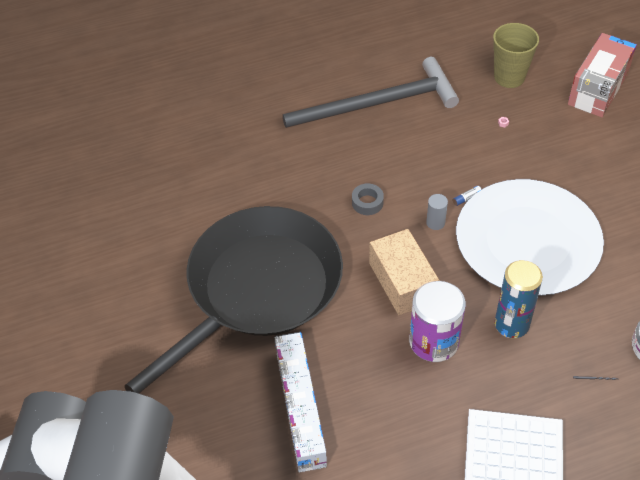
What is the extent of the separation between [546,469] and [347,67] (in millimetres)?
849

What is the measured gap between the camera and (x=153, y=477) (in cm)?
94.0

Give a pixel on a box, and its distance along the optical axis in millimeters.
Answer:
(601, 74), 1728 millimeters

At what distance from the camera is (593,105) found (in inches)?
69.04

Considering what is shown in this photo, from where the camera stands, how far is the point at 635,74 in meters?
1.827

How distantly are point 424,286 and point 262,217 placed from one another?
0.321m

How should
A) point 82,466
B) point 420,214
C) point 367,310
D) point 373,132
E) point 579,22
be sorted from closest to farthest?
1. point 82,466
2. point 367,310
3. point 420,214
4. point 373,132
5. point 579,22

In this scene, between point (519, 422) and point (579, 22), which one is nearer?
point (519, 422)

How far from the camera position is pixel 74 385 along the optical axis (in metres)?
1.464

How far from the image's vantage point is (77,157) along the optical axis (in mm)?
1737

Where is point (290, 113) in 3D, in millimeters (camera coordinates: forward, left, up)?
(1753, 52, 222)

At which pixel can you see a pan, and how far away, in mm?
[255, 278], 1567 mm

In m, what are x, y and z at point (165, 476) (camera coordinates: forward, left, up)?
(0.978, 0.151, -0.232)

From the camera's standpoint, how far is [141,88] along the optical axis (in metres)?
1.837

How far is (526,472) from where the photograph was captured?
1347 millimetres

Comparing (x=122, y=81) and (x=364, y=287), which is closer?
(x=364, y=287)

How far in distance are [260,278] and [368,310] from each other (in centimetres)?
17.8

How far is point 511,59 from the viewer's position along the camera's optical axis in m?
1.748

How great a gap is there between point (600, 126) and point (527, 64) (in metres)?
0.168
